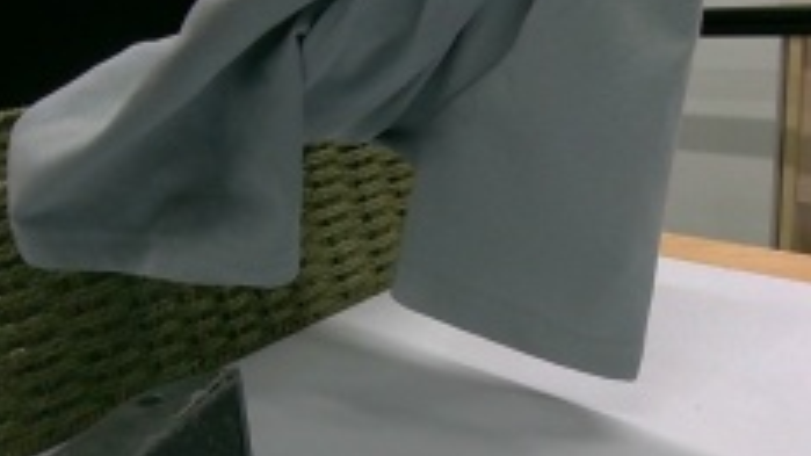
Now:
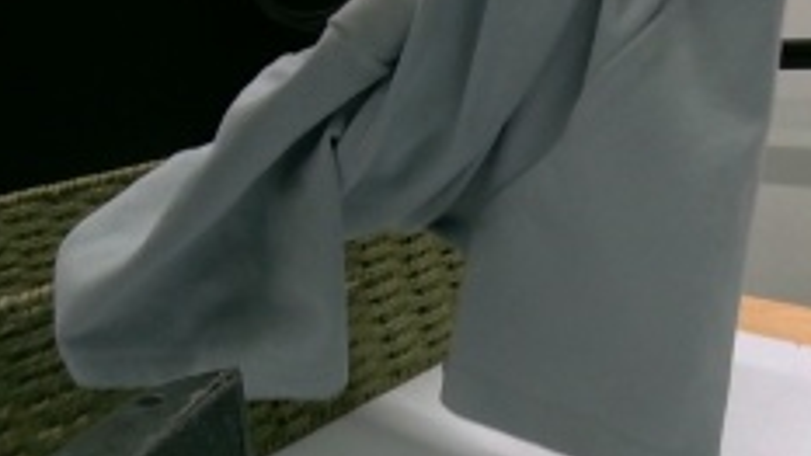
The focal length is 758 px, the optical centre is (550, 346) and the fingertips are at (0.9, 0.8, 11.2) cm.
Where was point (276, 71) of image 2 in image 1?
out of view
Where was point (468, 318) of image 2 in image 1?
[418, 218]
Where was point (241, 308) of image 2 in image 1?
[198, 196]
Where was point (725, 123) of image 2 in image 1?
[658, 38]
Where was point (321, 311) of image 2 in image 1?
[278, 202]
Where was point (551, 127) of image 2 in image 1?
[504, 36]
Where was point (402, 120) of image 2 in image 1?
[365, 22]
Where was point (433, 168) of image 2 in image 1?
[391, 72]
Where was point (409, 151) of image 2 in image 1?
[370, 54]
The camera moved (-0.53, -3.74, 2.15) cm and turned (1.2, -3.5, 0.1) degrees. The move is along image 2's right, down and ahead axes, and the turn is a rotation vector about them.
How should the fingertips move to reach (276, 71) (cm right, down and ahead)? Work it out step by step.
Same point in image 1: out of view, so can't triangulate
Depth ≈ 25.7 cm
Right of the camera = (x - centre x) × depth / focal length = (276 - 550) × 25.7 / 758 = -9.3 cm
Down from the camera = (y - centre y) × depth / focal length = (71 - 346) × 25.7 / 758 = -9.3 cm
Offset = (right, down, depth) - fingertips = (-9.3, -9.3, 25.7) - (0.9, 0.8, 11.2) = (-10.2, -10.1, 14.5) cm
Would closing now pinch that exact spot? no
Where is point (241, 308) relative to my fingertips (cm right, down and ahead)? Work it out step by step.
Same point in image 1: (198, 196)
Lens distortion: small
Without the rotation = (198, 196) rotated by (-1.2, 3.5, -0.1) degrees = (254, 217)
Disparity in y = 217 - 308 = -91 px
Pixels from centre = 217 - 346 = -129 px
Depth = (focal length × move down - pixels from centre × move ahead) / disparity = (758 × (-3.74) - (-129) × 2.15) / (-91) = (-2834.92 - (-277.35)) / (-91) = -2557.57 / (-91) = 28.1 cm
Right of the camera = (x - centre x) × depth / focal length = (241 - 550) × 28.1 / 758 = -11.5 cm
Down from the camera = (y - centre y) × depth / focal length = (308 - 346) × 28.1 / 758 = -1.4 cm
Offset = (right, down, depth) - fingertips = (-11.5, -1.4, 28.1) - (0.9, 0.8, 11.2) = (-12.4, -2.2, 16.9) cm
Would closing now pinch that exact spot? no
